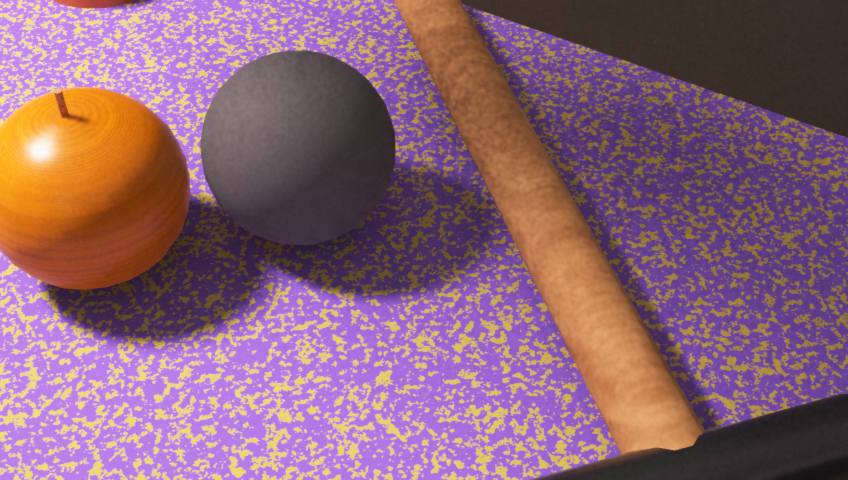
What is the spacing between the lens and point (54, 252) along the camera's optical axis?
379 mm

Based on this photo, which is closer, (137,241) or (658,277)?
(137,241)

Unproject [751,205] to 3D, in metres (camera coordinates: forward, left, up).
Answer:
(0.441, -0.120, 0.013)

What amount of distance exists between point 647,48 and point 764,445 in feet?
1.610

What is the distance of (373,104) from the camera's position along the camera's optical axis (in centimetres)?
40.1

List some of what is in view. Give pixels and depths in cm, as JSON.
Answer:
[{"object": "ball", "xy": [298, 147], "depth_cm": 38.3}]

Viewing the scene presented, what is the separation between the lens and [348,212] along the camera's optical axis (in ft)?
1.309

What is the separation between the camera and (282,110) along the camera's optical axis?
0.384 metres

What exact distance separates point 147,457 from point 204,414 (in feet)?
0.073

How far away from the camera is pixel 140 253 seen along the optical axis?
391 millimetres

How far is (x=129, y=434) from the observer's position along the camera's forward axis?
14.74 inches

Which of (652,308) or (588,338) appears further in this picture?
(652,308)

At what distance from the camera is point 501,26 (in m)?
0.519

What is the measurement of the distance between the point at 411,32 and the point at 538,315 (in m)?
0.148

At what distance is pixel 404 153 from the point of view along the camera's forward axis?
463 millimetres

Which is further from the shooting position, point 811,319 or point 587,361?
point 811,319

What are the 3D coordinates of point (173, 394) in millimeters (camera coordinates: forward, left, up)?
(385, 80, -49)

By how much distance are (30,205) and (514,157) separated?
16.2cm
